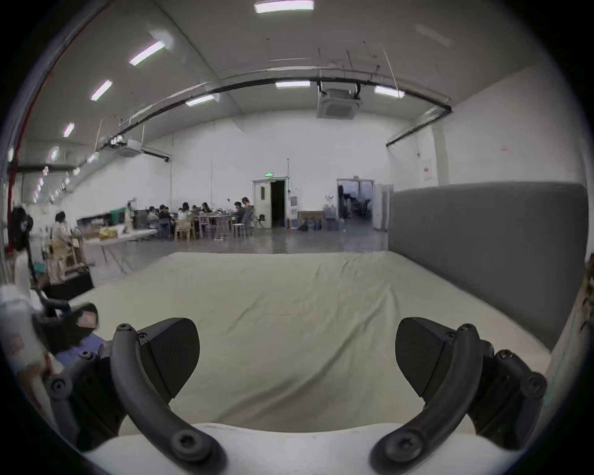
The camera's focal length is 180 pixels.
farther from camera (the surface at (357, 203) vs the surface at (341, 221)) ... The surface at (357, 203)
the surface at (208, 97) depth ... 442 cm
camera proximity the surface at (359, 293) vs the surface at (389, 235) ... The surface at (359, 293)
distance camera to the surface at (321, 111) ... 359 cm
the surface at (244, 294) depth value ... 71 cm
